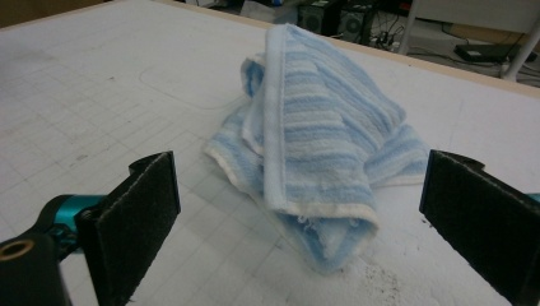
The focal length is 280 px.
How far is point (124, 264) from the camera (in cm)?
6.3
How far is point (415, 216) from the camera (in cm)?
19.3
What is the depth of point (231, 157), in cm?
18.4
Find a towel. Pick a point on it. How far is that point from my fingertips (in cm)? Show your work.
Where the fingertips would meet: pixel (291, 168), depth ≈ 11.2 cm
Towel: pixel (319, 145), depth ≈ 15.9 cm
Forward = object depth − fingertip depth = 15.9 − 11.2 = 4.7 cm
Right of the fingertips ≈ 2.0 cm
Down from the fingertips ≈ -1.0 cm
Straight-line distance = √(forward² + right² + down²) = √(4.7² + 2.0² + (-1.0)²) = 5.2 cm
